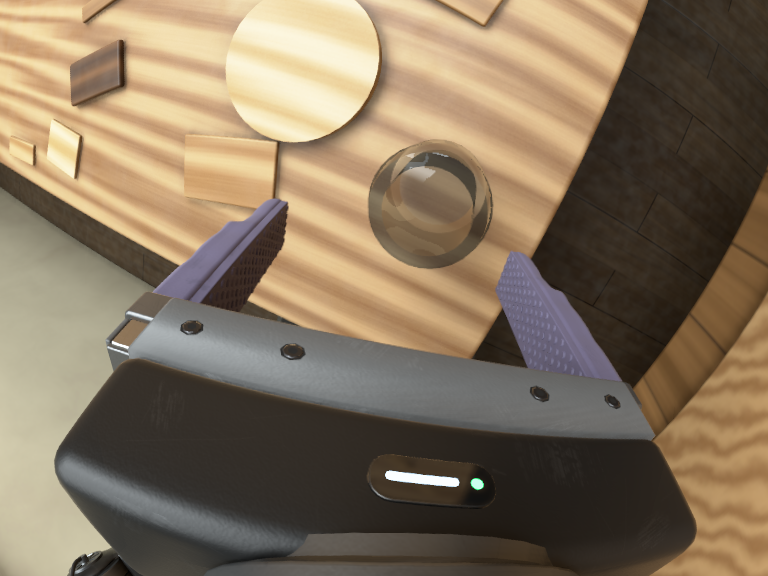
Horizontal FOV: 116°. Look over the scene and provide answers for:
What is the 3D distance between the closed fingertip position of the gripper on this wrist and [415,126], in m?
0.213

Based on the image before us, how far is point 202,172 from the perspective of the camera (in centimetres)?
40.2

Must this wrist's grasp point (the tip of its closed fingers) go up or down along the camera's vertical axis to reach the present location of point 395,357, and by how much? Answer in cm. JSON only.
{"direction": "down", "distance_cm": 3.4}

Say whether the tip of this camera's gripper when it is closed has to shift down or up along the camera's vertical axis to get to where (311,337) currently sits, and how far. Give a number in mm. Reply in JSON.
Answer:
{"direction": "down", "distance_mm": 30}

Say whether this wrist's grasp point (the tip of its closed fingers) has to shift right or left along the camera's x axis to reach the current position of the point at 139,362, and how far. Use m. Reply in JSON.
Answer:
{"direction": "left", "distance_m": 0.048}

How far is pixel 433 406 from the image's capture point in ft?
0.211

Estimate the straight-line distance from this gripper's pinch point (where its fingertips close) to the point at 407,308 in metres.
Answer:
0.249

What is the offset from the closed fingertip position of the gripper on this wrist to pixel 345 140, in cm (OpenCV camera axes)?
(-4.5, -12.9, 18.1)

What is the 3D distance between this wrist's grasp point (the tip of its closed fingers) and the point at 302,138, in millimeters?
235

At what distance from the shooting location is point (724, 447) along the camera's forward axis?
296mm

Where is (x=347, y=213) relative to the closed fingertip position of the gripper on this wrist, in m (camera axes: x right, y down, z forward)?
(-0.045, -0.059, 0.213)

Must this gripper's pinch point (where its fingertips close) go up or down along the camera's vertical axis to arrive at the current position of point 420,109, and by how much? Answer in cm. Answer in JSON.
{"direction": "up", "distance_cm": 15.2}

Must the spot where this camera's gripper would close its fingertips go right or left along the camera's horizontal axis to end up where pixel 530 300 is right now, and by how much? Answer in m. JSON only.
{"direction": "right", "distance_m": 0.054}

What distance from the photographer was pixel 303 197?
0.400 metres

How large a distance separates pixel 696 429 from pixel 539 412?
503 millimetres

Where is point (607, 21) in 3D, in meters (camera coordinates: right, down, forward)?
(0.215, -0.256, 0.258)

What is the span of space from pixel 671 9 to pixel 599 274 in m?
0.881

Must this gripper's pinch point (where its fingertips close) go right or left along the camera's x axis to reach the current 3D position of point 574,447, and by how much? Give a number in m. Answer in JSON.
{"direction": "right", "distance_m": 0.028}

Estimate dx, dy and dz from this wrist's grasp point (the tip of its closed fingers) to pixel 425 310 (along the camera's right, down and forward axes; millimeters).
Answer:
(40, 45, 241)

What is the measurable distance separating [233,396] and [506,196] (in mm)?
351
